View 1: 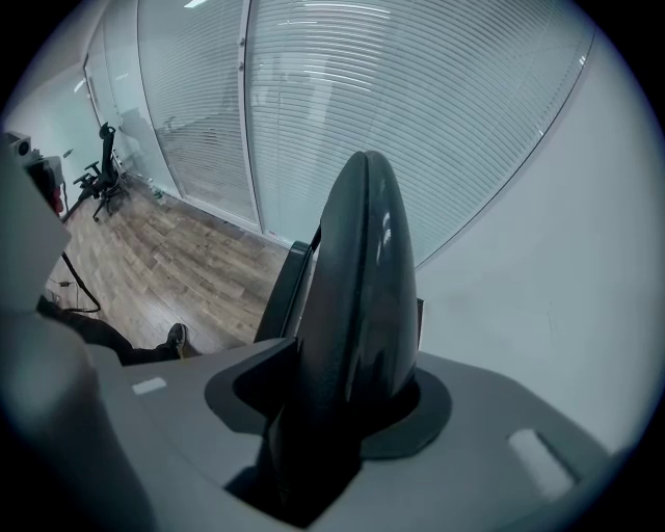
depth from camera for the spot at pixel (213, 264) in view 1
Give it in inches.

40.8

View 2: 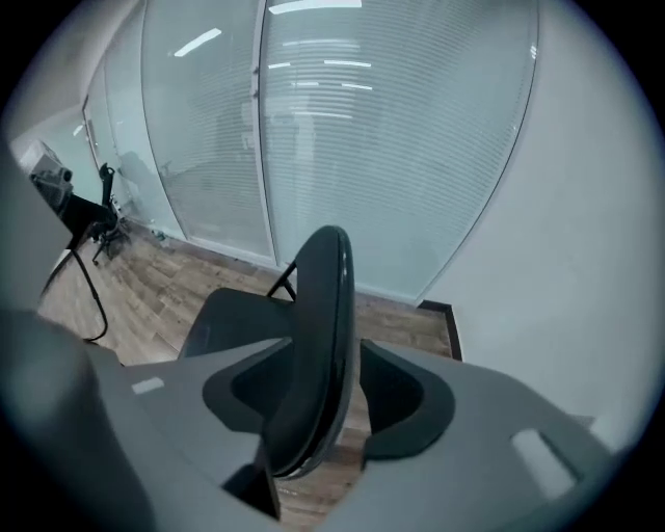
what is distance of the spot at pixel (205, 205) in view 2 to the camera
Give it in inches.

38.4

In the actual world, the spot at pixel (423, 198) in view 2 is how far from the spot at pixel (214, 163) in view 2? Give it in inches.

47.5

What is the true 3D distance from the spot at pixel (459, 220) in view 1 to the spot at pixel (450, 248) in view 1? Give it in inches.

7.8

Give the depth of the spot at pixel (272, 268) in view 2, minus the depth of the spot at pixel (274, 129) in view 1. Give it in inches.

26.4

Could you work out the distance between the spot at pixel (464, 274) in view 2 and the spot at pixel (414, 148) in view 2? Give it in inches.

32.6

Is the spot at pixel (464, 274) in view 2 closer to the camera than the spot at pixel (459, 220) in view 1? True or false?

false

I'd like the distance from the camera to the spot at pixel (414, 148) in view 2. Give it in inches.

20.7

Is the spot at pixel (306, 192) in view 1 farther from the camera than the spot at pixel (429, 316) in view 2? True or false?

false

